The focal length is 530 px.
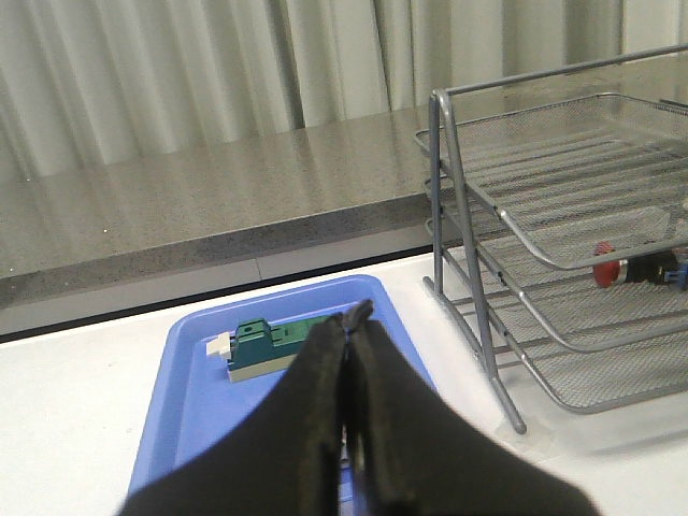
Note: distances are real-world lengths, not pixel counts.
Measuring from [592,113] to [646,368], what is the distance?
0.34 meters

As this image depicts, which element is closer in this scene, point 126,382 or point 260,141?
point 126,382

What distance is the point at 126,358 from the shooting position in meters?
0.65

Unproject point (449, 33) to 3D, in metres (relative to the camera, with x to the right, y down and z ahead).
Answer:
(0.256, -0.488, 1.292)

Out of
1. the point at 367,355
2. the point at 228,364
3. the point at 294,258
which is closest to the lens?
the point at 367,355

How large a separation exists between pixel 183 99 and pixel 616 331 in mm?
1062

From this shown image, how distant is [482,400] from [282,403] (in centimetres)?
44.5

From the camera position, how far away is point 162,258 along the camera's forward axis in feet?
2.37

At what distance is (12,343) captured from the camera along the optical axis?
73.5cm

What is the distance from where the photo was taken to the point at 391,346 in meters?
0.10

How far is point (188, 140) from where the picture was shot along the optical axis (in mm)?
1279

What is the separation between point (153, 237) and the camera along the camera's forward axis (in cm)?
75.1

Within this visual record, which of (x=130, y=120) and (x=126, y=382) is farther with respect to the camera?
(x=130, y=120)

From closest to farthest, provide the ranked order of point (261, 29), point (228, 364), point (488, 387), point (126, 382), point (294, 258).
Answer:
1. point (488, 387)
2. point (228, 364)
3. point (126, 382)
4. point (294, 258)
5. point (261, 29)

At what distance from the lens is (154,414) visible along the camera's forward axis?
499 mm

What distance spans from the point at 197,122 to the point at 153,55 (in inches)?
6.94

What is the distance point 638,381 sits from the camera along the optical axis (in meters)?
0.46

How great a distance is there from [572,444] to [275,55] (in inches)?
40.28

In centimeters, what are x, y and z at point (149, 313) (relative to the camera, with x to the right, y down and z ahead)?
(-27.4, 11.1, 74.4)

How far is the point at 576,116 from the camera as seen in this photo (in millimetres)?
664

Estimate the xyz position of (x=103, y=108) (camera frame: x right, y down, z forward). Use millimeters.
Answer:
(-553, -290, 1220)

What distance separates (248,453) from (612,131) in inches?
26.34
